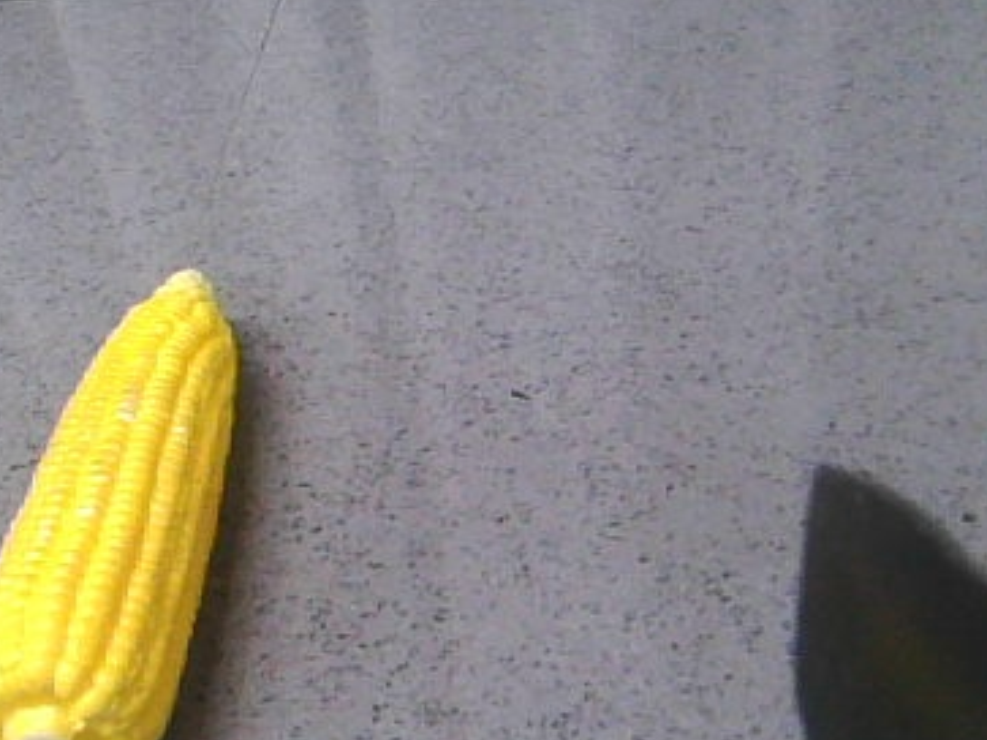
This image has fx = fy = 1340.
Is the corn inside 10 centimeters of the manipulator's finger tips?
1) No
2) Yes
1)

